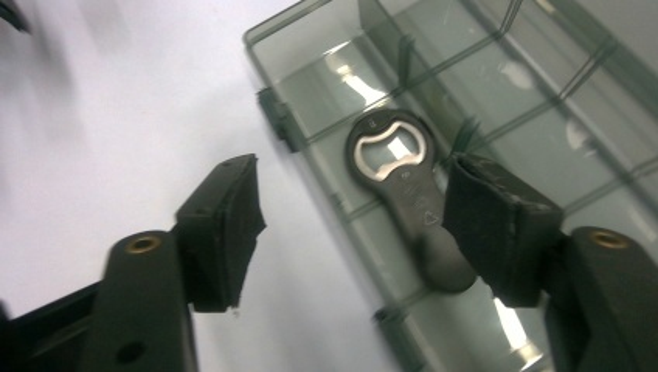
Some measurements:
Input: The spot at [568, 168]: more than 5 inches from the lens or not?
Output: Yes
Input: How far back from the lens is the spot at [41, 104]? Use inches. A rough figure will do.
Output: Approximately 9 inches.
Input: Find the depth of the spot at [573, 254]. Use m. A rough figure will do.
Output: Somewhere near 0.07 metres.
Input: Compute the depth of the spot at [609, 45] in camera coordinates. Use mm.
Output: Approximately 173 millimetres.
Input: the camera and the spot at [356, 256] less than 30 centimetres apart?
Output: Yes
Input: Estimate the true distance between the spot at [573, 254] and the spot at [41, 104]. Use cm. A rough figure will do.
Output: Roughly 31 centimetres in a straight line.
